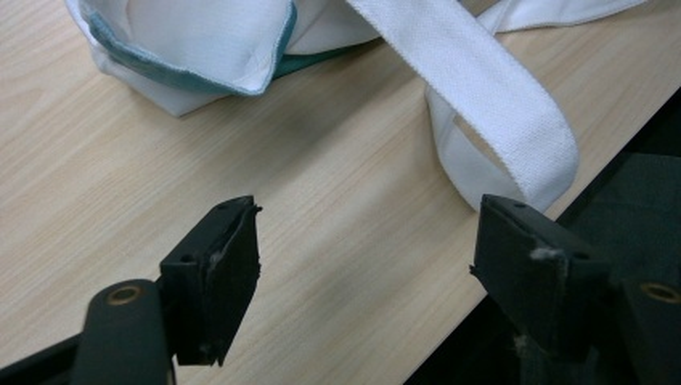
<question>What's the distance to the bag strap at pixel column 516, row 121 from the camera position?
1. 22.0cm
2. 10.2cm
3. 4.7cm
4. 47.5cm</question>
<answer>2.</answer>
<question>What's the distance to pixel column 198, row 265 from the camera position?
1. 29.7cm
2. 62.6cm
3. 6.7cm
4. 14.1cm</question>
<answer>3.</answer>
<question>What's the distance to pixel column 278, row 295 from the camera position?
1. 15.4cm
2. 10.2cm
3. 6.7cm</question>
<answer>1.</answer>
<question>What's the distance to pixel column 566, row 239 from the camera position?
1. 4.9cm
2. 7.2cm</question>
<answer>2.</answer>
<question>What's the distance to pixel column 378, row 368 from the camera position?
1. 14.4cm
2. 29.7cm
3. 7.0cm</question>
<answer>1.</answer>
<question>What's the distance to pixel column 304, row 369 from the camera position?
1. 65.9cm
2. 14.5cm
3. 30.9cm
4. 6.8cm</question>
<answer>2.</answer>
